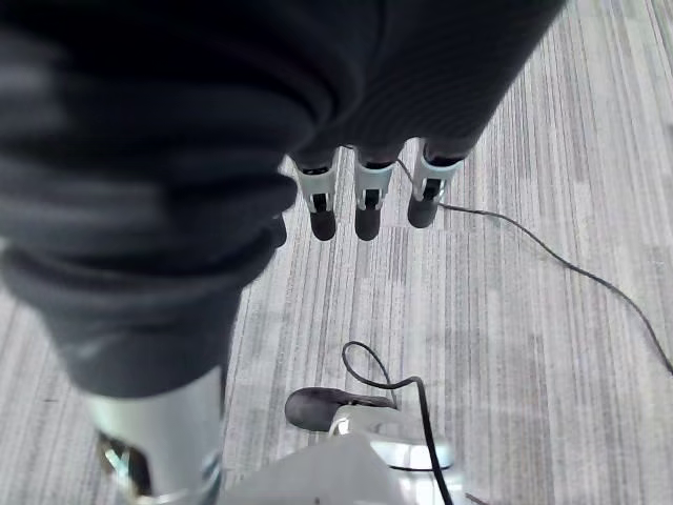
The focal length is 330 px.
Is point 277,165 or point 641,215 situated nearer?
point 277,165

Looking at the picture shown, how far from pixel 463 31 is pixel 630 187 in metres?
0.817

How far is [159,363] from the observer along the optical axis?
7.9 centimetres

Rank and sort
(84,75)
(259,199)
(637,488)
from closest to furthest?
(84,75) < (259,199) < (637,488)

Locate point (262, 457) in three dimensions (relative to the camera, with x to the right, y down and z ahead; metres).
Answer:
(-0.090, 0.298, 0.520)

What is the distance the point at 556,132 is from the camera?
2.221ft

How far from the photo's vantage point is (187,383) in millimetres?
104

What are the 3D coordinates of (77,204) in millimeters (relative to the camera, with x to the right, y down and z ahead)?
(-45, -12, 61)

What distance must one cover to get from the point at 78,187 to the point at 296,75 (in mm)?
46

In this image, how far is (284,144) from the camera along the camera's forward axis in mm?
74

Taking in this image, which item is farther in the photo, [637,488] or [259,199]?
[637,488]

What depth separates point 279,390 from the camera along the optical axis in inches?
21.67

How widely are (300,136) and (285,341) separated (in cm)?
52.5

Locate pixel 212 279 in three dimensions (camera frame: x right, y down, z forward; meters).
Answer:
(-0.024, 0.003, 0.076)

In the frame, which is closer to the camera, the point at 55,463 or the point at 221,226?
the point at 221,226

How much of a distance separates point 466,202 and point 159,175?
0.675m

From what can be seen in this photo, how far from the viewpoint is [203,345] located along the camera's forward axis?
0.341ft

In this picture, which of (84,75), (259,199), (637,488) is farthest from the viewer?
(637,488)

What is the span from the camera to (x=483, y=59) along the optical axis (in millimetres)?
75

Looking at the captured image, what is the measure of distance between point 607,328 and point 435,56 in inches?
27.72

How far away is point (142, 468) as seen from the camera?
0.122 m

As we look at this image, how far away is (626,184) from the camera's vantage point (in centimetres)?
63.9

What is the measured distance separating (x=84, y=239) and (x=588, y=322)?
73.1 centimetres
